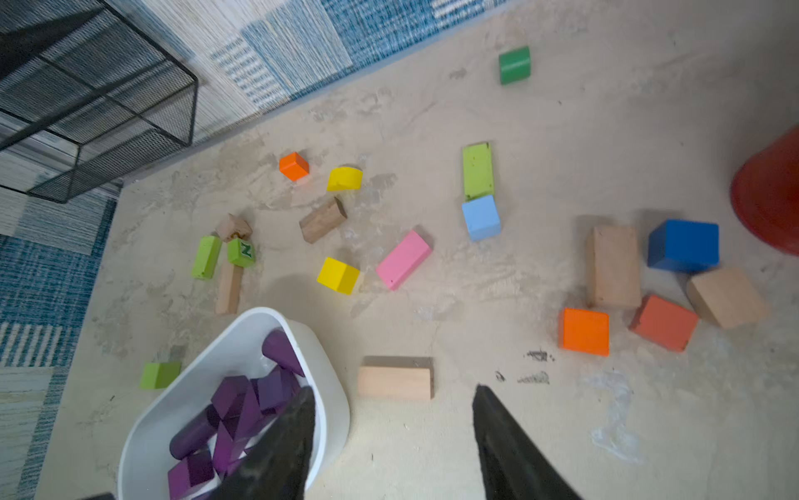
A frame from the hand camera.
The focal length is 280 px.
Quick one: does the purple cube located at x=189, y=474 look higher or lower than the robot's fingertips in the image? lower
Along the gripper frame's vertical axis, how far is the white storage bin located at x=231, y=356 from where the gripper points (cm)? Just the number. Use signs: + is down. 16.5
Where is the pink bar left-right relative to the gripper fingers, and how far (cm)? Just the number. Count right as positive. 1.6
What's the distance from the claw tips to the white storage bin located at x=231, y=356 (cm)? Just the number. 31.0
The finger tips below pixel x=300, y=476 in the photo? no
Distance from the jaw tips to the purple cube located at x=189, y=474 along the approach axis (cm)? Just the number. 10.8
